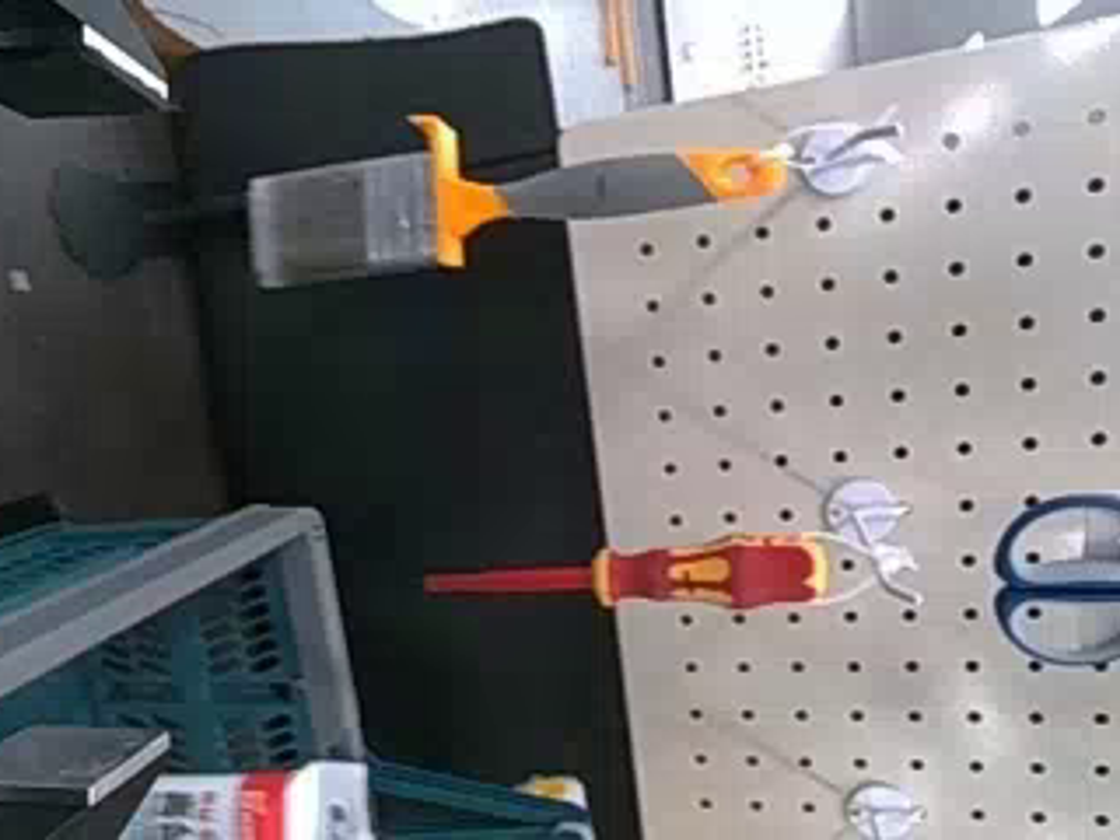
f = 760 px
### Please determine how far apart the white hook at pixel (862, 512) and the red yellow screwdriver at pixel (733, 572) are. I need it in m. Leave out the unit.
0.104

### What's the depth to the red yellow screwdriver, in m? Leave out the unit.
0.322

